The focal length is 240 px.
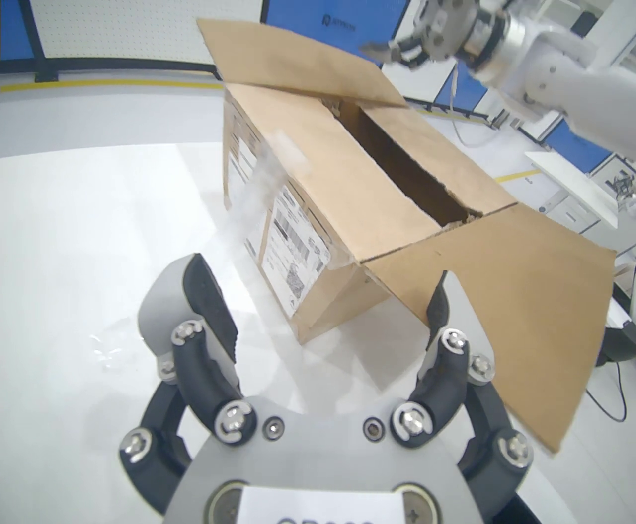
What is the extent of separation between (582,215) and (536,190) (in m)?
1.183

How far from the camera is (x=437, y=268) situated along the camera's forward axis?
160 mm

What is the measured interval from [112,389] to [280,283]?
175 mm

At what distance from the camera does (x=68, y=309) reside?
0.703ft

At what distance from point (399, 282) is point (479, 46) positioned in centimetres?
31.3

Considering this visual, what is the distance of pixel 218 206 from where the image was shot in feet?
1.142

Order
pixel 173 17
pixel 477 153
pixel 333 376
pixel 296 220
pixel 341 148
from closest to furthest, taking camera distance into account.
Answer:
pixel 296 220
pixel 341 148
pixel 333 376
pixel 173 17
pixel 477 153

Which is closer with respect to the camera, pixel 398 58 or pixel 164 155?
pixel 398 58

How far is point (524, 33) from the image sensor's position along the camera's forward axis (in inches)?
9.02

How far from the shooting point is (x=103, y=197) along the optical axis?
11.53 inches

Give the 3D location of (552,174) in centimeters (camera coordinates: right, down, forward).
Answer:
(123.0, -47.4, 118.9)

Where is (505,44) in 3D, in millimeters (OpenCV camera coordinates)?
(204, -245, 238)

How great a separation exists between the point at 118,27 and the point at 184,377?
8.122 feet

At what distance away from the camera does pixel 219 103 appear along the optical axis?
5.830ft

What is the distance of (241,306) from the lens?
0.275 meters

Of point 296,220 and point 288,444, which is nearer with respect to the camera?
point 288,444

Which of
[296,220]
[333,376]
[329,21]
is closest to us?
[296,220]

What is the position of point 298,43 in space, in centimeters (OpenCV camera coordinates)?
(-3.5, -29.9, 30.9)

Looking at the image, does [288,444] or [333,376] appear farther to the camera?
[333,376]

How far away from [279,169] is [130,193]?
258 mm

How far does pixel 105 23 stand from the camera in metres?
1.339

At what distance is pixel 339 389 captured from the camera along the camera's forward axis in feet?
0.843

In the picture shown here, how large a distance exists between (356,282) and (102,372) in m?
0.237
